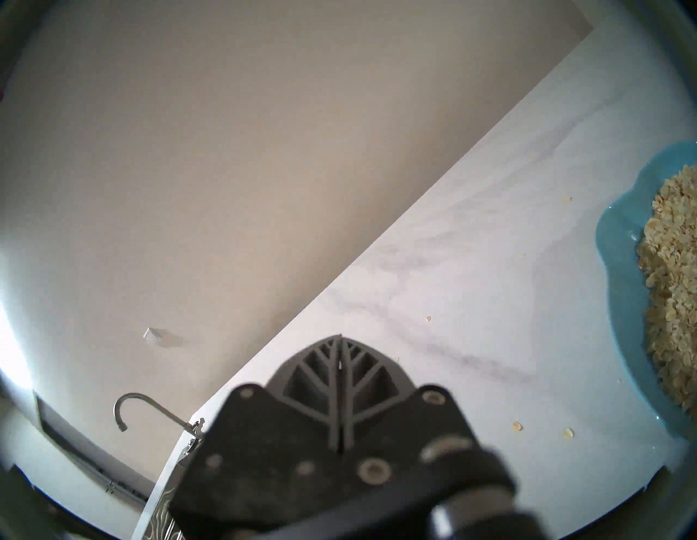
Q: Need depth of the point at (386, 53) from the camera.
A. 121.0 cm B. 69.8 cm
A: B
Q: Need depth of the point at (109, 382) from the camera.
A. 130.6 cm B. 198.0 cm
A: A
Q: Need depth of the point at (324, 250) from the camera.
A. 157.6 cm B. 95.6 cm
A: B
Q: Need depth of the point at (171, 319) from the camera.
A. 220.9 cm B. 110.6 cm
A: B
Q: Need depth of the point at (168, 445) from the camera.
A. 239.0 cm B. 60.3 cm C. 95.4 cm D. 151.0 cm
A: D
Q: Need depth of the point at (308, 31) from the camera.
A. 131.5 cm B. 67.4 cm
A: B
